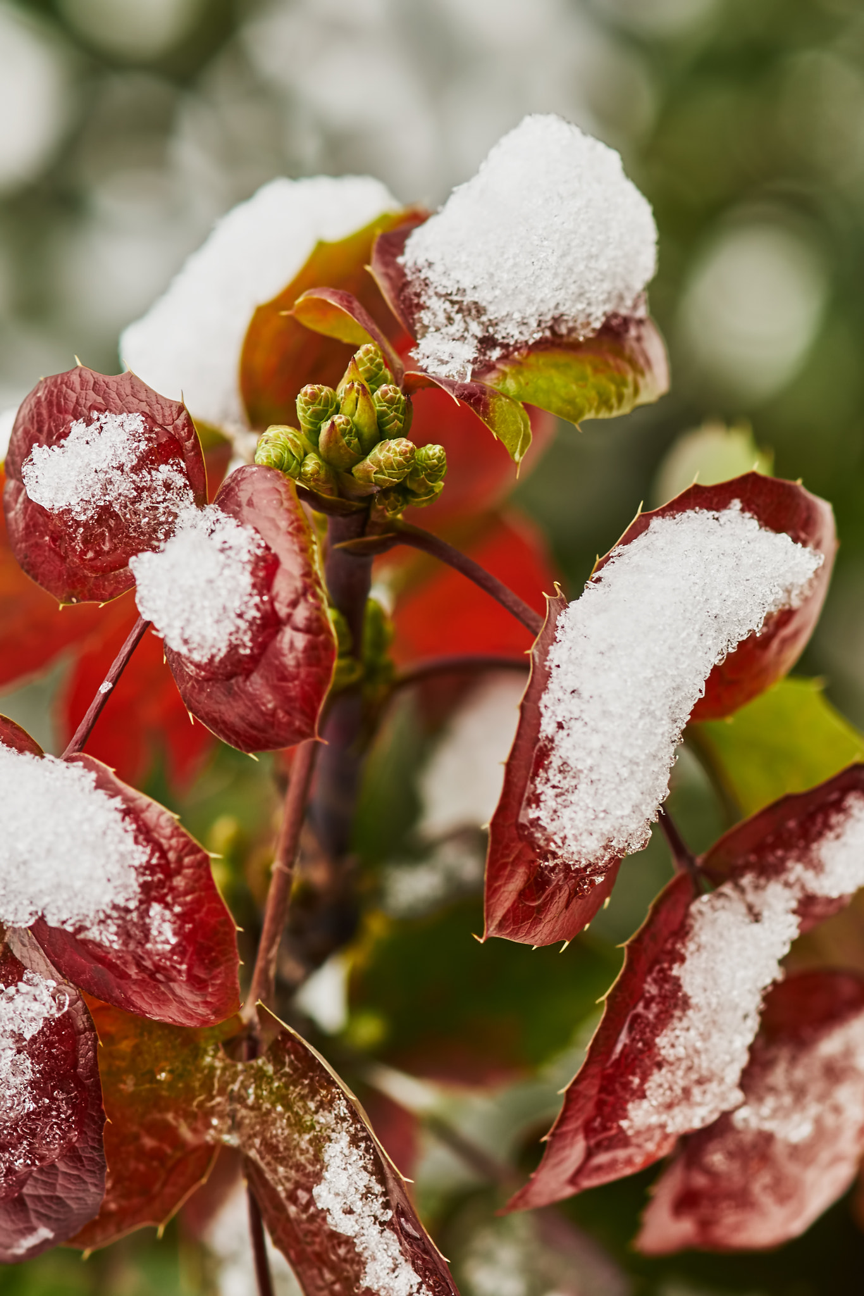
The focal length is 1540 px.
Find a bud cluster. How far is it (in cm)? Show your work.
Pixel: (357, 441)
Edges: (274, 425), (443, 474)
Size in pixels = √((443 − 274)² + (474 − 425)²) = 176 px
Real size ≈ 2.0 cm
Depth = focal length × real size / size in pixels = 1540 × 2.0 / 176 = 17.5 cm
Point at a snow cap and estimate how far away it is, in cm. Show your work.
Pixel: (240, 285)
Edges: (152, 386), (341, 176)
Size in pixels = √((341 − 152)² + (386 − 176)²) = 283 px
Real size ≈ 4.2 cm
Depth = focal length × real size / size in pixels = 1540 × 4.2 / 283 = 22.9 cm
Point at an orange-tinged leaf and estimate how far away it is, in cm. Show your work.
Pixel: (294, 342)
Edges: (250, 423), (400, 212)
Size in pixels = √((400 − 250)² + (423 − 212)²) = 259 px
Real size ≈ 3.6 cm
Depth = focal length × real size / size in pixels = 1540 × 3.6 / 259 = 21.4 cm
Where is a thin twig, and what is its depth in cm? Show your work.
Pixel: (283, 874)
Edges: (252, 1011), (308, 739)
Size in pixels = √((308 − 252)² + (1011 − 739)²) = 278 px
Real size ≈ 3.4 cm
Depth = focal length × real size / size in pixels = 1540 × 3.4 / 278 = 18.8 cm
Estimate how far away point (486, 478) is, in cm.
27.1
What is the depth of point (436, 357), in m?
0.174
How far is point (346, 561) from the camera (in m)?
0.186
